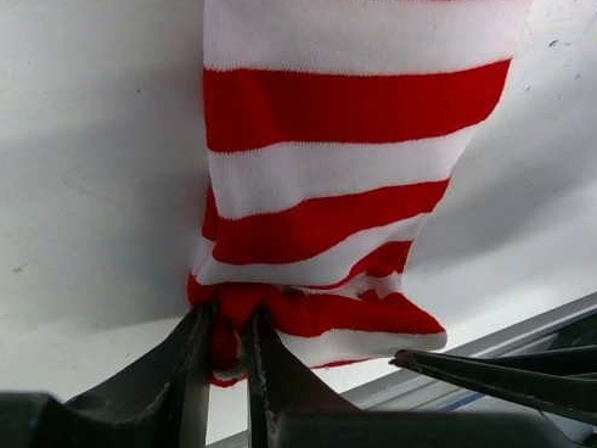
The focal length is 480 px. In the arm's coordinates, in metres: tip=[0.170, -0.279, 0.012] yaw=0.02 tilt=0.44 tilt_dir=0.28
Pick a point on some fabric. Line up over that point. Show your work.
Fabric: at (353, 78)
Where the gripper would land: (231, 315)
Error right in the image ≈ 0.029 m
Error up in the image ≈ 0.072 m
Image right, in the arm's axes = (cos(yaw), sin(yaw)) = (cos(0.02), sin(0.02)) = (1.000, 0.020)
Image up, in the arm's axes = (-sin(yaw), cos(yaw)) = (-0.020, 1.000)
Move = error right × image right + error up × image up = 0.029 × (1.000, 0.020) + 0.072 × (-0.020, 1.000) = (0.028, 0.073) m
Target = tip + move = (0.170, -0.279) + (0.028, 0.073) = (0.198, -0.206) m
Length of the move = √(0.028² + 0.073²) = 0.078 m
Lined up already (within 0.02 m)? 0.078 ≥ 0.02, so no
